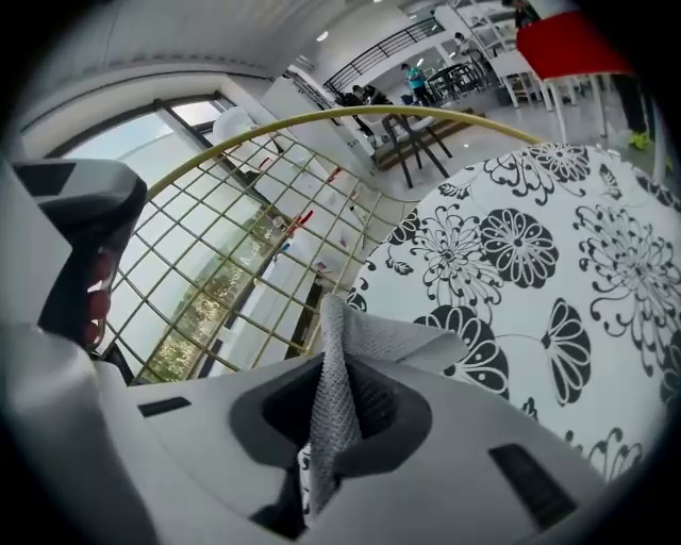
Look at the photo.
Q: How far away does point (391, 151) sit from the point where this was shot, in mm? No need to be exact.
A: around 2139 millimetres
Q: Depth-wise, how much farther is point (363, 198) than the grey woven cloth at (388, 343), in mm? No need to be exact.
A: around 1629 millimetres
Q: What's the camera depth reading for point (289, 214), in mm? No need to be exact.
A: around 1031 millimetres
Q: Estimate the camera's range to point (331, 199). [mm] No need to be exact.
A: around 1018 millimetres
